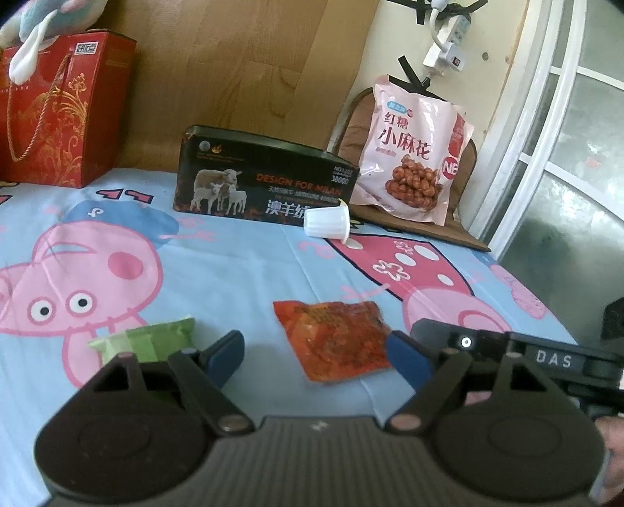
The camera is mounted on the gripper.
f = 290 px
Checking the white jelly cup at (327,221) against the green snack packet at (146,339), the one with less depth is the green snack packet.
Straight-line distance, the cartoon-print cloth at (234,273) to the big pink snack bag at (415,150): 380 mm.
Along the camera's viewing axis, the flat orange-red snack packet at (334,339) is 175 mm out.
The depth of pixel (416,116) is 435 mm.
